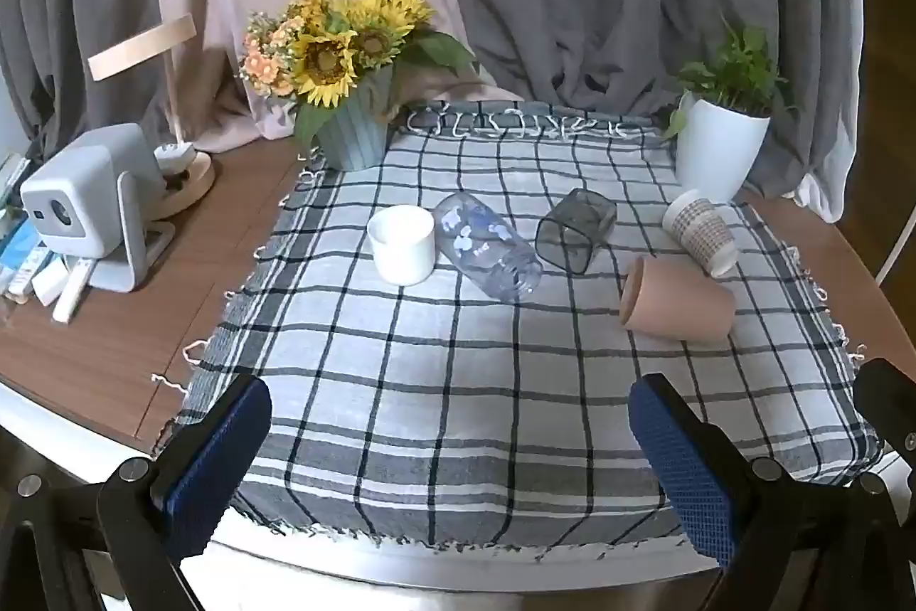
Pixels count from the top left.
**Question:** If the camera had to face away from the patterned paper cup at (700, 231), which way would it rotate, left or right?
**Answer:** Left.

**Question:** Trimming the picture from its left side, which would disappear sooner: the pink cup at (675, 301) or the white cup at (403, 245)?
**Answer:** The white cup.

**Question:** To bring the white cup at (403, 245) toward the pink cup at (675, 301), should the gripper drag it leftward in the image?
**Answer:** No.

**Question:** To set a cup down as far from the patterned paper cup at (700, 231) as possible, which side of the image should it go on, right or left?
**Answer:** Left.

